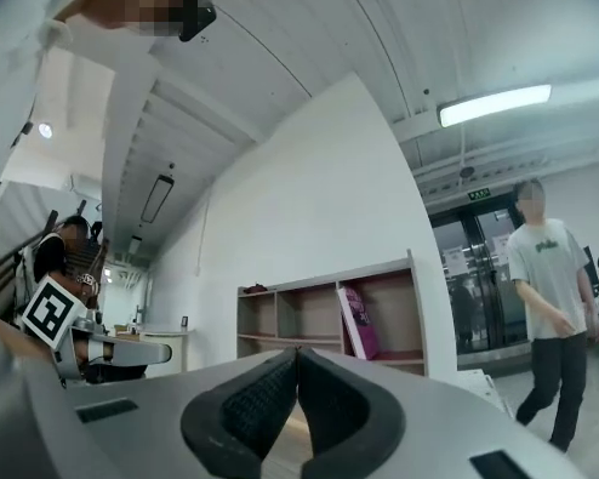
Estimate how far from the lens point x=439, y=223 is. Use cm. Say it as you would aloud.

two hundred eighty centimetres

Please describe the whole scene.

A gripper with dark fingers points into a white-walled indoor space with a low shelf that is mostly empty except for a pink and white item and something small on top. On the right, a person in a light T-shirt and dark trousers walks near glass doors under a lit ceiling lamp. On the left, another person stands near a staircase, close to a device with a black and white square marker.

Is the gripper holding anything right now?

No, its dark fingertips are together with nothing visible held between them.

distance camera point x=443, y=312
Use cm. Say it as you would aloud.

forty-nine centimetres

How far away from the viewer does point x=160, y=125 sit? Use cm. Say it as you would aloud.

one hundred forty-nine centimetres

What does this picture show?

It shows a gripper's view of a white-walled room with an open shelf, glass doors and people on both sides.

depth of the spot at x=353, y=319
Use cm. Say it as you would aloud.

fifty-one centimetres

